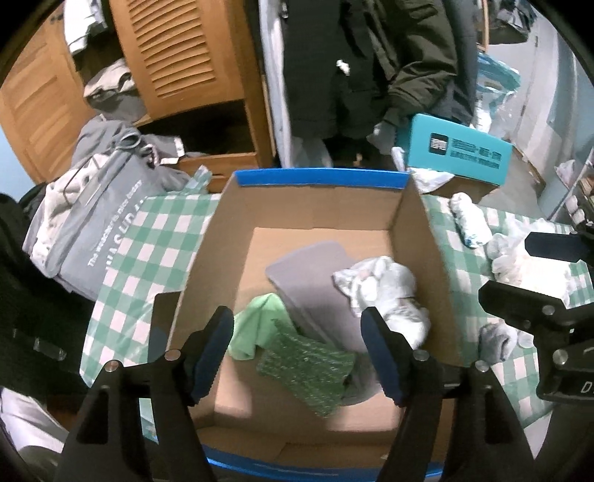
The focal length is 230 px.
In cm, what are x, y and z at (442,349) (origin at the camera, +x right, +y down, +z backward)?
(12.1, 8.2, -14.6)

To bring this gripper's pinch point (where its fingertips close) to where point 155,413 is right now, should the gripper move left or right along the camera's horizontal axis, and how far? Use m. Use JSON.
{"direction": "left", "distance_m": 0.040}

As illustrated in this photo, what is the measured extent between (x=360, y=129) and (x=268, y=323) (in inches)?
19.98

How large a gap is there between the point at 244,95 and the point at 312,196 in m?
0.480

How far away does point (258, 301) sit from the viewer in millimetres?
262

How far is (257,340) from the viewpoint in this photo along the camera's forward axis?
0.249 m

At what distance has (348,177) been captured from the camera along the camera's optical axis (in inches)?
10.19

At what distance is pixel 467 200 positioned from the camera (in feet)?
0.933

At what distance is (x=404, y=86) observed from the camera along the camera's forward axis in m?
0.376

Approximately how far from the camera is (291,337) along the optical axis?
22.1cm

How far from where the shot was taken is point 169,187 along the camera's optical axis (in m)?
0.704

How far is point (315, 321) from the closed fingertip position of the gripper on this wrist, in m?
0.111

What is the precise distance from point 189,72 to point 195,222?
0.501m

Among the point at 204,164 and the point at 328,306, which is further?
the point at 204,164

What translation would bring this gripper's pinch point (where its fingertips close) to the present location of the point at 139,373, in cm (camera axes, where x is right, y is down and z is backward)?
(-5.9, 1.2, 6.8)

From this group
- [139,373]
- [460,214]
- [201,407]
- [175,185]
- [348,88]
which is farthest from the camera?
[175,185]

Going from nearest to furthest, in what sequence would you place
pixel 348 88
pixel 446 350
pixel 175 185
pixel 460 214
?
1. pixel 446 350
2. pixel 460 214
3. pixel 348 88
4. pixel 175 185

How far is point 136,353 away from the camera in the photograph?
25.9cm

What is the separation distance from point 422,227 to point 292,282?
163mm

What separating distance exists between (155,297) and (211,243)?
177mm

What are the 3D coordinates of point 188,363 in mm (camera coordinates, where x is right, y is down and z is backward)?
(-38, 41, -68)

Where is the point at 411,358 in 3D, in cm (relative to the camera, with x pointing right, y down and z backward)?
(4.3, 4.0, -7.0)

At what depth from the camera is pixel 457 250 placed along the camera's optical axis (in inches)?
11.11

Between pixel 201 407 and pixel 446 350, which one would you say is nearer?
pixel 446 350

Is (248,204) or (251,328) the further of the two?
(248,204)

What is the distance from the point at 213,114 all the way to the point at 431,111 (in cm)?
87.9

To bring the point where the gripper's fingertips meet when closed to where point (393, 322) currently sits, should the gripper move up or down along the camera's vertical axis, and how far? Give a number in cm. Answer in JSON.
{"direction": "down", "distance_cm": 2.5}
